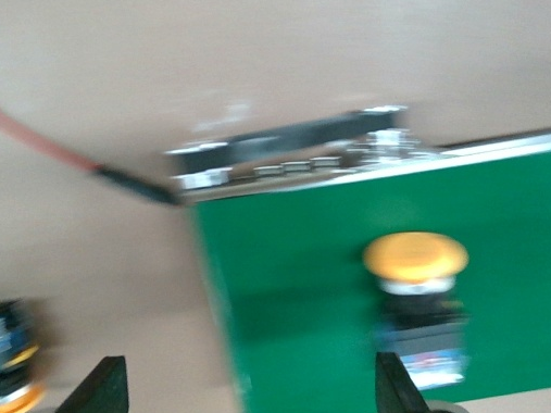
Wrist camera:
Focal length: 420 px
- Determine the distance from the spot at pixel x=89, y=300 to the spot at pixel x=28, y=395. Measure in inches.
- Close to 3.2 in.
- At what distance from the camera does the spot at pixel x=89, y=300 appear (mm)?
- The spot at pixel x=89, y=300 sits about 305 mm away.
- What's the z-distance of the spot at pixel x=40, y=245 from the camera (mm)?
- About 290 mm from the camera.
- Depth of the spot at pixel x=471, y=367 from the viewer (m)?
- Close to 0.241 m.
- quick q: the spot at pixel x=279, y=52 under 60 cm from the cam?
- Yes
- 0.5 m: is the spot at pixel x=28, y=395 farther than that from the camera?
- No
